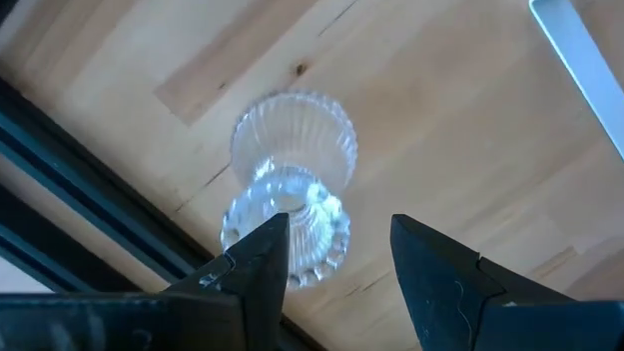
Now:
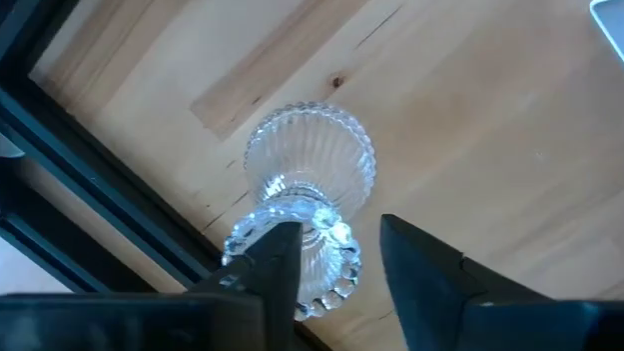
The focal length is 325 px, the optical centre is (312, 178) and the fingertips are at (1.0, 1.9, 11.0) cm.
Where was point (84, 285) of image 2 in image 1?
[62, 282]
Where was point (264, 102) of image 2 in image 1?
[229, 88]
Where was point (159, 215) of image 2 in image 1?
[126, 201]
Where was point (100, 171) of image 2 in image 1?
[61, 156]
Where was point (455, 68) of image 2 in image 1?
[411, 58]
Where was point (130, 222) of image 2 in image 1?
[97, 209]
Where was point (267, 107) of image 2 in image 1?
[235, 93]
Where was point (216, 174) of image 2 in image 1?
[184, 159]
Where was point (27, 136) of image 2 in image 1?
out of view
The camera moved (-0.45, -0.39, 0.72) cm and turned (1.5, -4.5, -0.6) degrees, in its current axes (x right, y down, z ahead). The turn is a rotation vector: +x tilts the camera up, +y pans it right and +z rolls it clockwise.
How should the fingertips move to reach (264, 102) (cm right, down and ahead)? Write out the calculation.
Match in image 1: (229, 88)
Lens distortion: small
Corrected for the turn = (229, 88) rotated by (-1.5, 4.5, 0.6) degrees = (257, 98)
Disparity in x = 257 − 264 = -7 px, too small to triangulate
Depth by eye ≈ 16.4 cm
Right of the camera = (x − centre x) × depth / focal length = (264 − 312) × 16.4 / 325 = -2.4 cm
Down from the camera = (y − centre y) × depth / focal length = (102 − 178) × 16.4 / 325 = -3.8 cm
From the fingertips = (right, down, depth) − fingertips = (-2.4, -3.8, 16.4) − (1.0, 1.9, 11.0) = (-3.4, -5.7, 5.4) cm
Between the fingers? no
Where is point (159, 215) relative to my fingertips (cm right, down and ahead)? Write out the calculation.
Match in image 1: (126, 201)
Lens distortion: small
Corrected for the turn = (126, 201) rotated by (-1.5, 4.5, 0.6) degrees = (158, 207)
Disparity in y = 207 − 215 = -8 px, too small to triangulate
Depth by eye ≈ 18.1 cm
Right of the camera = (x − centre x) × depth / focal length = (159 − 312) × 18.1 / 325 = -8.5 cm
Down from the camera = (y − centre y) × depth / focal length = (215 − 178) × 18.1 / 325 = 2.1 cm
From the fingertips = (right, down, depth) − fingertips = (-8.5, 2.1, 18.1) − (1.0, 1.9, 11.0) = (-9.5, 0.2, 7.1) cm
Between the fingers? no
